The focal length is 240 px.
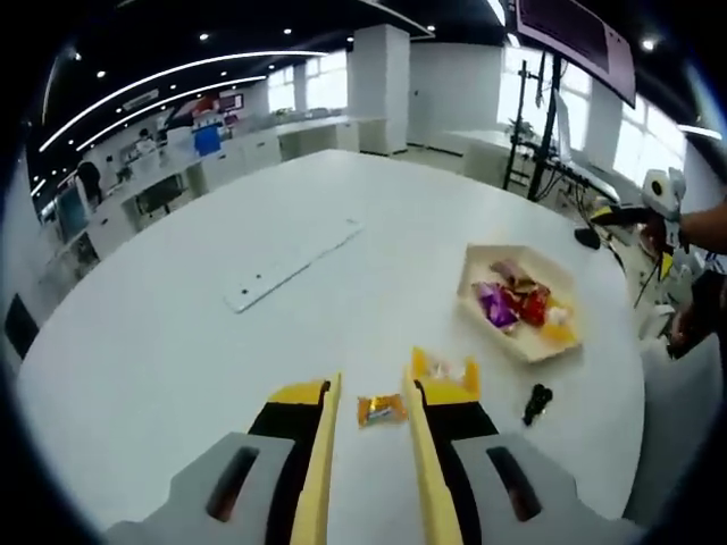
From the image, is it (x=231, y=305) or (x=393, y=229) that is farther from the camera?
(x=393, y=229)

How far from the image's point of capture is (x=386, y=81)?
9.793 feet

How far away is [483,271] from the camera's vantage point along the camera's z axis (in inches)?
13.06

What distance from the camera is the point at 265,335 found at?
0.835ft

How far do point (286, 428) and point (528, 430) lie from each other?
0.751 feet

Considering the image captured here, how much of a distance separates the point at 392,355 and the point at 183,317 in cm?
29.5

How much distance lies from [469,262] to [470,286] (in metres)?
0.041

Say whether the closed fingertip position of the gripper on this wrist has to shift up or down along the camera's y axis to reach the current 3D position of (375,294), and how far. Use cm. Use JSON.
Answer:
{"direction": "up", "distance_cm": 2.8}

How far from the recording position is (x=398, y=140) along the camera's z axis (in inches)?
152.21

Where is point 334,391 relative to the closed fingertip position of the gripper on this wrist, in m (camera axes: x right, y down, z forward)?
(-0.014, -0.001, -0.029)

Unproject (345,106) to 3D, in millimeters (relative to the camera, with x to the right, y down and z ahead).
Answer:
(-522, -3456, 3963)

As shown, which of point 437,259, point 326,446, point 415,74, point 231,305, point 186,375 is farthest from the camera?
point 415,74

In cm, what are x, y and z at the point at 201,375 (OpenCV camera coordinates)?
(-19.3, 11.2, 20.6)

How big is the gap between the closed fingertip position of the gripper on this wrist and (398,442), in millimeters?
106

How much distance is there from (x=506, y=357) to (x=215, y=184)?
222.7 cm

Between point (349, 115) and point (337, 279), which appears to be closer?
point (337, 279)

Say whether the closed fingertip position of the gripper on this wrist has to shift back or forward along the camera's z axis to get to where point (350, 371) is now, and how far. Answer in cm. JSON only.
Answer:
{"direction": "forward", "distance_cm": 10.1}

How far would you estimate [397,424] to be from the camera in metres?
0.183

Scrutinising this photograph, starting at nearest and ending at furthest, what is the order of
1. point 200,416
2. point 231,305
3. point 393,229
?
point 200,416, point 231,305, point 393,229

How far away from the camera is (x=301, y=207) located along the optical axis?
50.8 cm

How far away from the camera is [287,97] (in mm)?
4380

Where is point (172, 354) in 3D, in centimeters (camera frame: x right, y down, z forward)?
(-25.8, 10.1, 21.8)

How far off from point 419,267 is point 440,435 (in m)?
0.296

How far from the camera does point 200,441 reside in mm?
149

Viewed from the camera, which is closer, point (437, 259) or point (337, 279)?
point (337, 279)

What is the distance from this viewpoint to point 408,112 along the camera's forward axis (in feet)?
13.133

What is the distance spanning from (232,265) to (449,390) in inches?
14.93
